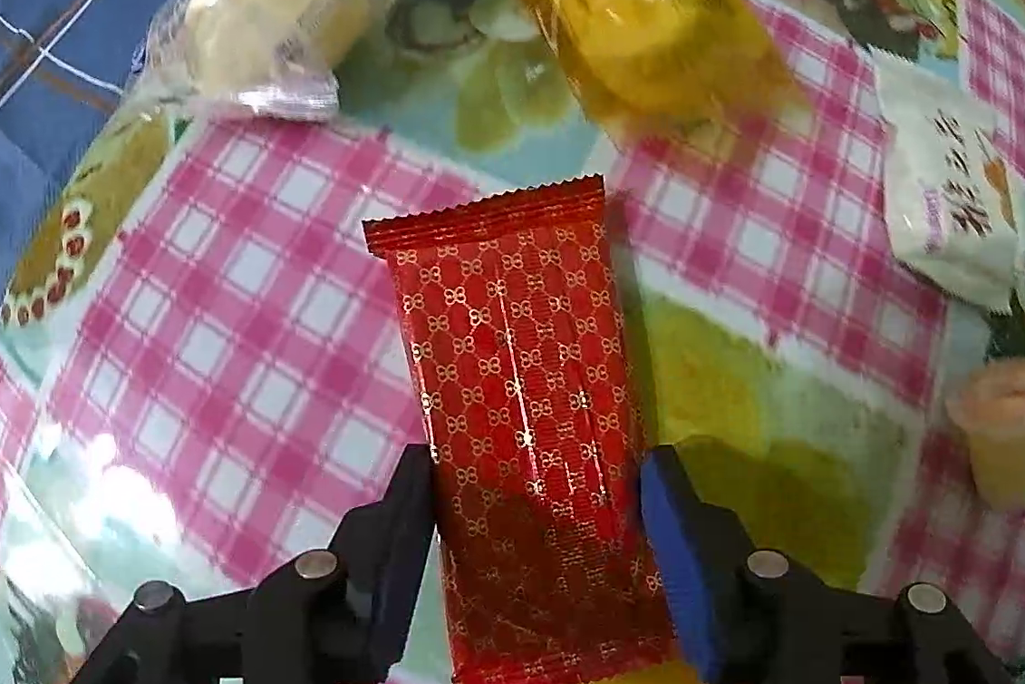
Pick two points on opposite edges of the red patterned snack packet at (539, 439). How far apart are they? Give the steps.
Physical size ≈ 4.5 cm
Edges: (436, 460), (637, 421)
Size in pixels = sqrt((637 - 436)^2 + (460 - 421)^2) = 205 px
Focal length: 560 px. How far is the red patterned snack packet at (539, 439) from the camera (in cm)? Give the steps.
Depth = focal length * physical size / size in pixels = 560 * 4.5 / 205 = 12.3 cm
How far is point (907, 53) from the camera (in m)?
0.172
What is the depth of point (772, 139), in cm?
15.8
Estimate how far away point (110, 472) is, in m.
0.119
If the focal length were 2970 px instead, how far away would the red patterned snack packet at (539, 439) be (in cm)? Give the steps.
Depth = focal length * physical size / size in pixels = 2970 * 4.5 / 205 = 65.2 cm
